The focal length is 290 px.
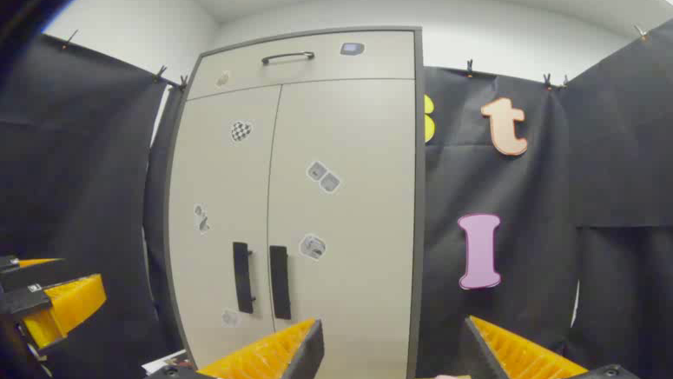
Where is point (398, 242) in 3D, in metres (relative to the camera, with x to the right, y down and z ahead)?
(0.098, 0.098, 0.432)

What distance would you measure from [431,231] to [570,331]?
828 mm

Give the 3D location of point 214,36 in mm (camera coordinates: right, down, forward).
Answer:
(-878, -1166, 1469)

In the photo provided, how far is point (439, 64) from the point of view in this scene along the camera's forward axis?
1.093 m

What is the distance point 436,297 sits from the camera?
89.7cm

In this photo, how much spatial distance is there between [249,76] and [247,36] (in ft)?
4.633

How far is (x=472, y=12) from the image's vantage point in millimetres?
1252

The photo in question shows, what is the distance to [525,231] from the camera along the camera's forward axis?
34.17 inches

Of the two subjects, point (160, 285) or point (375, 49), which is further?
point (160, 285)

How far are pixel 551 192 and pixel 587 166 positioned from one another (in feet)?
0.659

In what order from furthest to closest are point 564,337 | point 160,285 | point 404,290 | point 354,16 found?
point 354,16, point 160,285, point 564,337, point 404,290

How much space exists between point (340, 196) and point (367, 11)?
1.666m

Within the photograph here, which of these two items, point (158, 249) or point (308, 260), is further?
point (158, 249)

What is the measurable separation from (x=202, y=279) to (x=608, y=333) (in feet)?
4.219

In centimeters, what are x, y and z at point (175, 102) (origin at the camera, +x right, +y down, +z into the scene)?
(-83.3, -51.0, 117.9)

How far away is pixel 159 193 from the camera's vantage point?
3.619ft

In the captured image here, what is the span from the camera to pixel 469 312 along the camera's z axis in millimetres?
864

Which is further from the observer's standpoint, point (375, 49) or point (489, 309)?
point (489, 309)

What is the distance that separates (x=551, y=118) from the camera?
911mm

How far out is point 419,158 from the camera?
443mm

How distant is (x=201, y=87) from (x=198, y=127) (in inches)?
4.95

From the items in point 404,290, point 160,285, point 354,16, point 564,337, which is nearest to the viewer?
point 404,290

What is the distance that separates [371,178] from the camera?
18.01 inches
